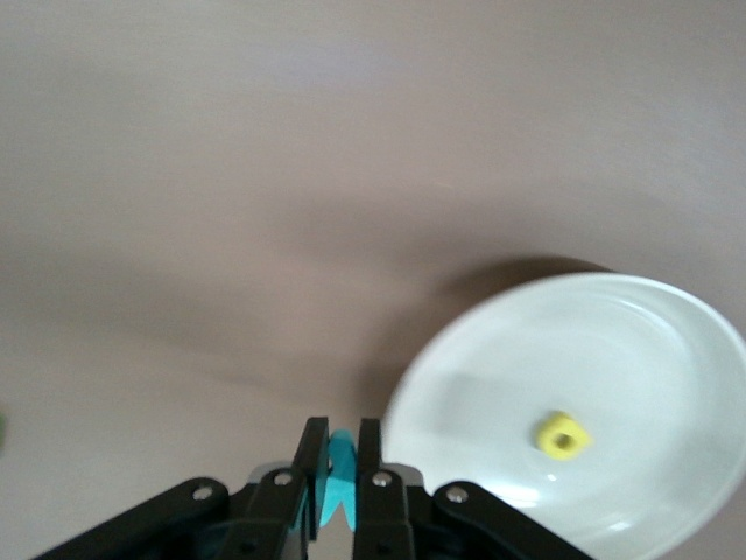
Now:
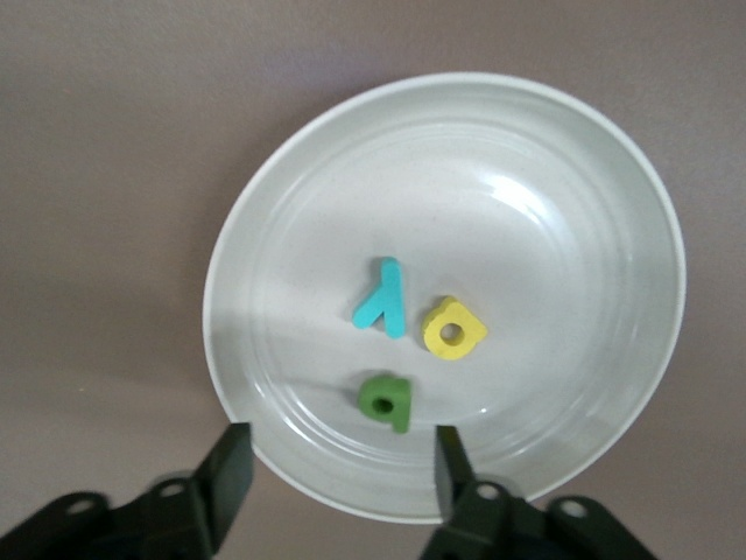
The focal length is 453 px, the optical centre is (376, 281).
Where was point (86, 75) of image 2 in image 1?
[300, 258]
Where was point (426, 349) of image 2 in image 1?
[535, 446]
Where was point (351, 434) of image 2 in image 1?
hidden
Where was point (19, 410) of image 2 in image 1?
hidden
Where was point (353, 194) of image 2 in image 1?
[494, 341]
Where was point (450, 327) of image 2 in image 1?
[562, 436]
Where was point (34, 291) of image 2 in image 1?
[242, 403]
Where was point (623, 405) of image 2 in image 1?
[701, 499]
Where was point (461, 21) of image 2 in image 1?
[583, 215]
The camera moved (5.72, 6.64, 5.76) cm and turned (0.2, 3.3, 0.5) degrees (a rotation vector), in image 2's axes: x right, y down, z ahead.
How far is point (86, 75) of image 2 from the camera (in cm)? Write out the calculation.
Match in image 1: (300, 258)
Lens distortion: small
With the camera's turn undone = (300, 258) rotated by (-0.2, -3.3, -0.5) degrees = (273, 260)
Shift in x = 273 - 86 = 187 px
Pixels from centre = 273 - 376 = -103 px
Depth = (focal length × move right - pixels from centre × move ahead) / shift = (453 × 5.72 - (-103) × 5.76) / 187 = (2591.16 - (-593.28)) / 187 = 3184.44 / 187 = 17.0 cm
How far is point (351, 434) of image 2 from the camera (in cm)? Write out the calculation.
Match in image 1: hidden, so can't triangulate
Depth by eye ≈ 21.8 cm
